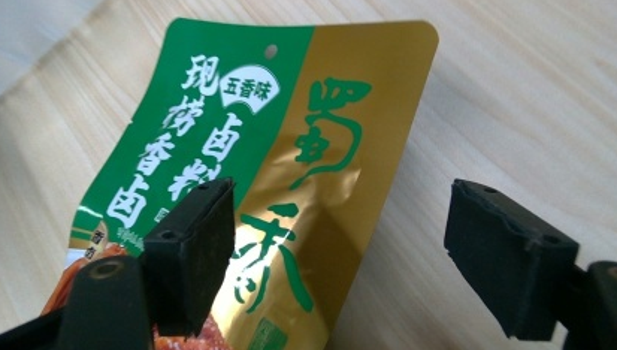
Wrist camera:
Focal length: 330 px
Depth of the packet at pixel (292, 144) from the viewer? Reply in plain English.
Maybe 13.6 cm.
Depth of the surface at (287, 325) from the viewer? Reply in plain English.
Maybe 11.3 cm.
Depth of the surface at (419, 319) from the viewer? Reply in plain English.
Maybe 14.5 cm.
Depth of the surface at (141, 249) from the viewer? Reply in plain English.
Maybe 15.1 cm.
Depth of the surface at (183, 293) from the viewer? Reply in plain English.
Maybe 6.7 cm.
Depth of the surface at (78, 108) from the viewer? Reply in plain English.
Maybe 20.1 cm.
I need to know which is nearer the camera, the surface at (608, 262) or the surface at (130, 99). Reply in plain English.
That would be the surface at (608, 262).
